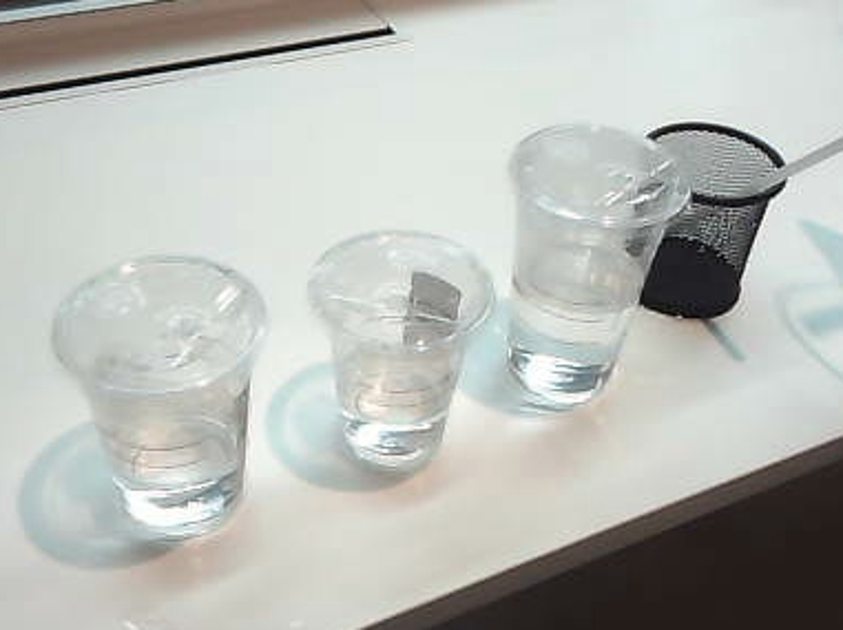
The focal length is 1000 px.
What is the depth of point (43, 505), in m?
0.53
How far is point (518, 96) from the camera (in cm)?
89.2
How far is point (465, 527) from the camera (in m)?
0.53
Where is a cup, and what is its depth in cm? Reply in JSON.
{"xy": [160, 337], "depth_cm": 45.6}
